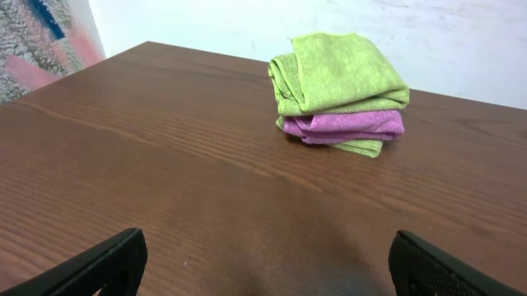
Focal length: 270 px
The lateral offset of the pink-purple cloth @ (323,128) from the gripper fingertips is 7.0 cm right.
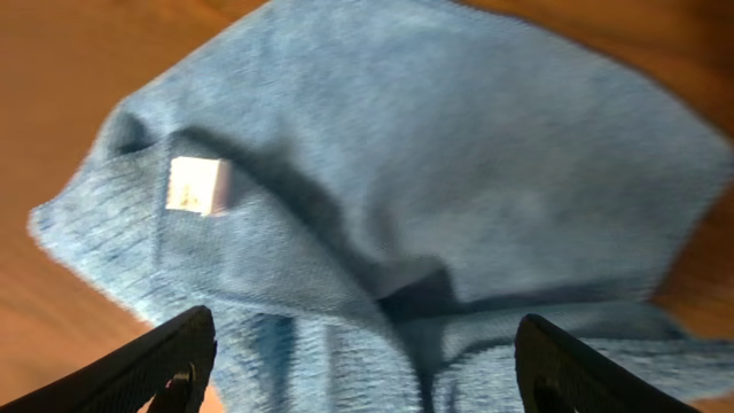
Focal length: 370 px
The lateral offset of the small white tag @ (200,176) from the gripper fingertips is 6.5 cm left.
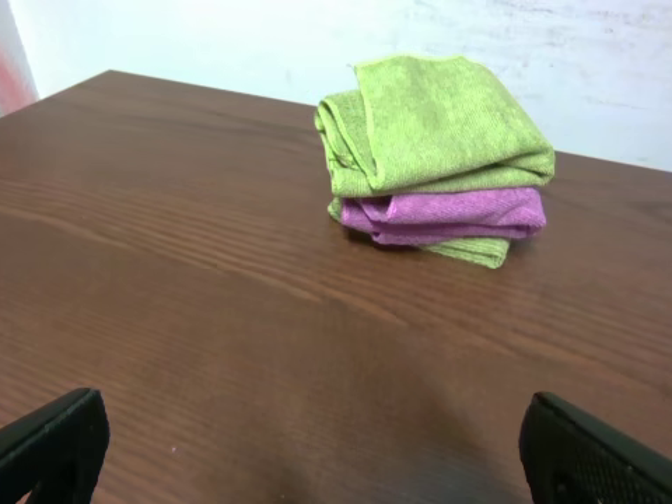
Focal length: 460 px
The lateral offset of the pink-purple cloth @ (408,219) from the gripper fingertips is 7.0 cm right.
